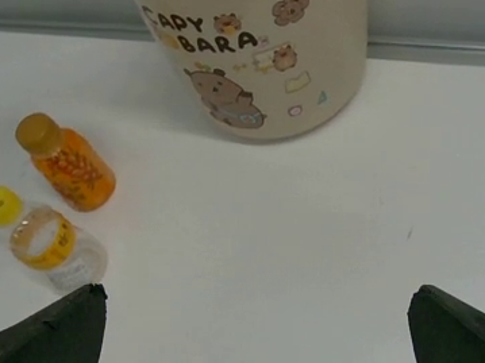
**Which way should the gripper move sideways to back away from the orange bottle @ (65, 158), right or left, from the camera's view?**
right

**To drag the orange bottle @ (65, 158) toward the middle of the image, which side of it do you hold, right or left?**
right

